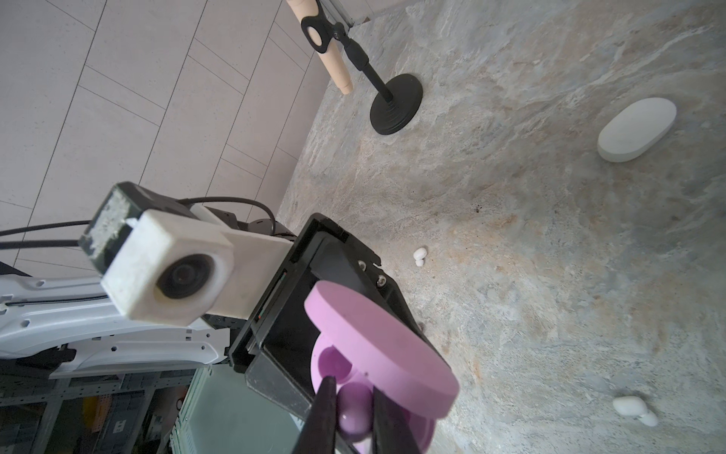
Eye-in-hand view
In terms of distance to the camera, between the surface at (357, 213) and the surface at (579, 90) the larger belongs to the surface at (357, 213).
The distance between the lens and the surface at (624, 245) is 26.1 cm.
The depth of the surface at (293, 337) is 15.0 cm.
Between the surface at (504, 379) and the surface at (374, 64), the one closer to the camera is the surface at (504, 379).
The estimated depth of the surface at (547, 32) from the camera is 36.0 cm.
